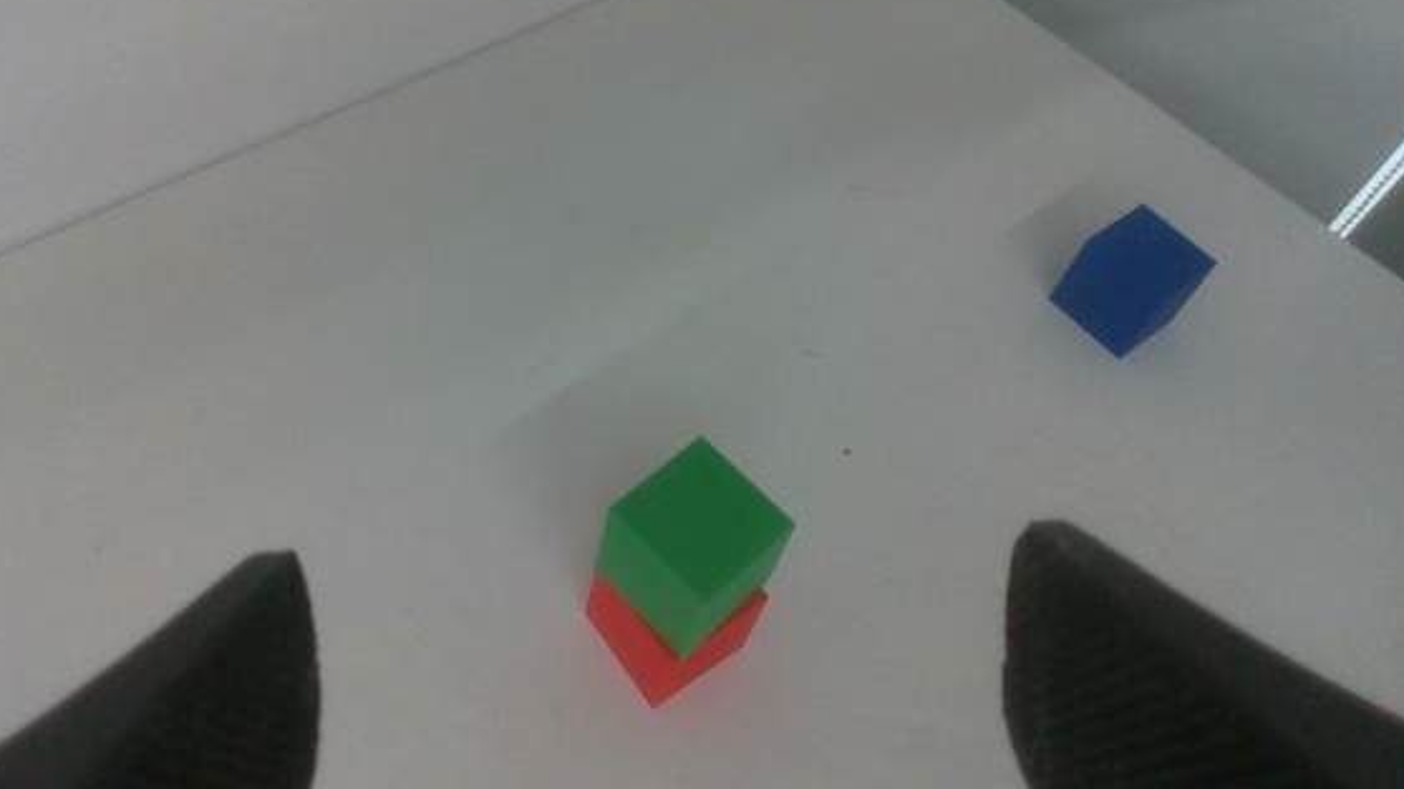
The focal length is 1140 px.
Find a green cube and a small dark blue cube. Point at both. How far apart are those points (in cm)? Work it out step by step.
Green cube: pixel (694, 535), depth ≈ 40.1 cm
Small dark blue cube: pixel (1138, 270), depth ≈ 59.4 cm
Offset across the image ≈ 26.1 cm
Depth offset = 59.4 - 40.1 = 19.3 cm
Total distance = √(offset across the image² + depth offset²) = √(26.1² + 19.3²) = 32.5 cm
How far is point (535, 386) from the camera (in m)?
0.567
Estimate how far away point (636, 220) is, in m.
0.645
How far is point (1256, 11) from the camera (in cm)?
82.6
